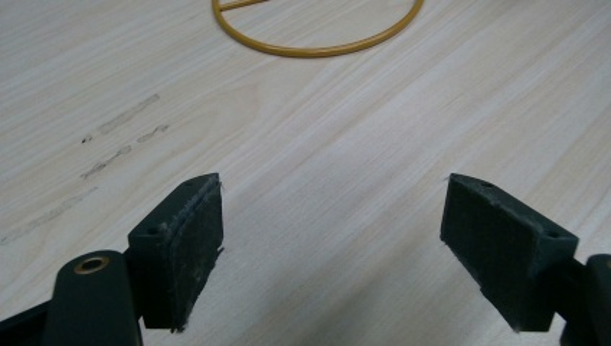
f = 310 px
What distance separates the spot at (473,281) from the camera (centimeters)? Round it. 13 centimeters
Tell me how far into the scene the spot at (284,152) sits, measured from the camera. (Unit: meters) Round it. 0.17 meters
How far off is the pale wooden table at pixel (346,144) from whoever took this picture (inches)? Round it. 7 inches
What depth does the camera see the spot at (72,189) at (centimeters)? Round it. 17 centimeters
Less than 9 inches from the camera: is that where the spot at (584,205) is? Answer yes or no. yes
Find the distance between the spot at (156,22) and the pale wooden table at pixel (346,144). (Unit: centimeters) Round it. 18 centimeters
